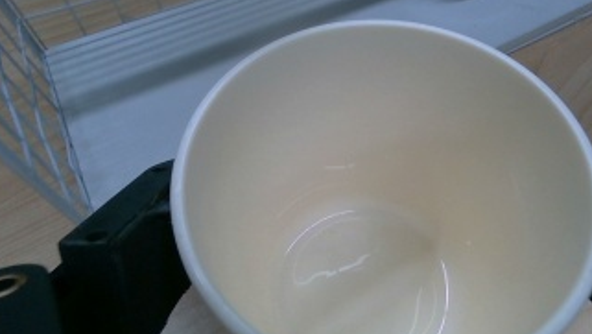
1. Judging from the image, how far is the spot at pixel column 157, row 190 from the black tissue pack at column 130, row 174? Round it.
Not visible
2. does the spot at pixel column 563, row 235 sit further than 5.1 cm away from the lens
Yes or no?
Yes
